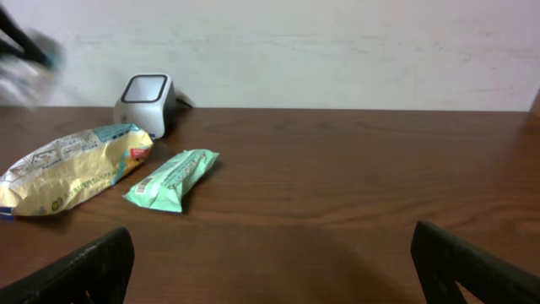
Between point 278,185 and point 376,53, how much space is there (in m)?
0.35

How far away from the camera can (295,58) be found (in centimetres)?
55.0

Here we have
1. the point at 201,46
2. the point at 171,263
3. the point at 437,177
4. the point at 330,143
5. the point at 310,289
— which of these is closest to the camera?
the point at 310,289

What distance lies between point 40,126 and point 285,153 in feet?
1.63

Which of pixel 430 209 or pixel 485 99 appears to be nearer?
pixel 430 209

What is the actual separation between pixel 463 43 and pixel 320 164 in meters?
0.39

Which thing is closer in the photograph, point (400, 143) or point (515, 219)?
point (515, 219)

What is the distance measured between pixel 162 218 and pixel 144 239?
0.107 feet

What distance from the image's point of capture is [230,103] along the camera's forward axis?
1.989 ft

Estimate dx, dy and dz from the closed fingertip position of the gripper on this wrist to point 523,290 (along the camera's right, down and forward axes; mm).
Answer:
(51, -7, -40)

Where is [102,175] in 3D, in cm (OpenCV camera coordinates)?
(-22.1, 3.3, 36.5)

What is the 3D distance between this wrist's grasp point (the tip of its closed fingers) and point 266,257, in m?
0.20

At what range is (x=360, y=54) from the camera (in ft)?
1.77

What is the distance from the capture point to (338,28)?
0.52 metres

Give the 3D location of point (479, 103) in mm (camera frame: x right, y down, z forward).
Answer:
(455, -102, 581)

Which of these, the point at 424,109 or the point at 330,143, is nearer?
the point at 330,143

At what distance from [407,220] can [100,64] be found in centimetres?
63.4

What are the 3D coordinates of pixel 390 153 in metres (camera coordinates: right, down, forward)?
(0.201, 0.004, 0.447)

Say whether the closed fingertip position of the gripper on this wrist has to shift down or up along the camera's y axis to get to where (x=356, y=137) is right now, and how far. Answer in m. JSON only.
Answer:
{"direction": "up", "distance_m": 0.059}

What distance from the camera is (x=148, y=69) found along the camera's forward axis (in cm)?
57.4

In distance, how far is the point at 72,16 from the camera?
52.7cm

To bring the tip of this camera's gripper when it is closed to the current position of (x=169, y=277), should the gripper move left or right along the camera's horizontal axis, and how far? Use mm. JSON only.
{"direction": "left", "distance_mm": 95}

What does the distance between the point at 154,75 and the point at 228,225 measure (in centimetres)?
35.6

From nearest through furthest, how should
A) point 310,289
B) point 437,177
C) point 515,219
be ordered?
point 310,289
point 515,219
point 437,177

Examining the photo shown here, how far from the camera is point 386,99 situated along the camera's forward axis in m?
0.59

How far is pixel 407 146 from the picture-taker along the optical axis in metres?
0.47

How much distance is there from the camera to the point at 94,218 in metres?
0.33
